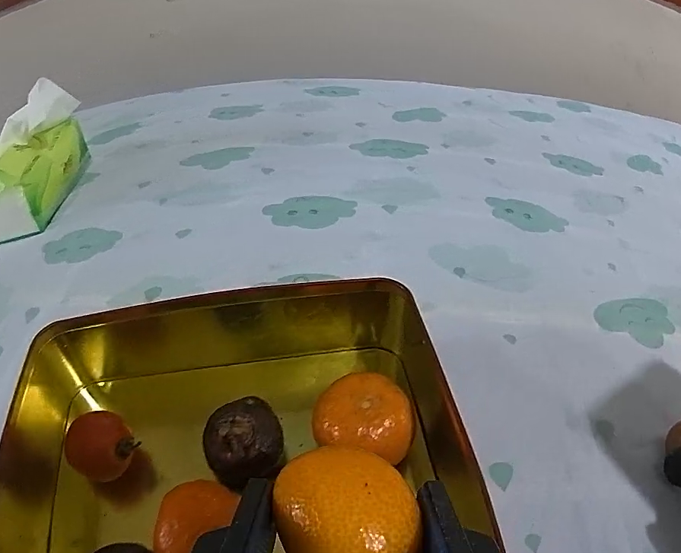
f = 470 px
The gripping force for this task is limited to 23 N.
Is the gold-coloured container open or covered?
The gold-coloured container is open.
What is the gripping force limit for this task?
23 N
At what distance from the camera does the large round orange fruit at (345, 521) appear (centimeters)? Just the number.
9.0
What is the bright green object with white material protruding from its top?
It is a pack of tissues.
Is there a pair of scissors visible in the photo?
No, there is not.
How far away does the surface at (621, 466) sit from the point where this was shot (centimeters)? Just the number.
18.2
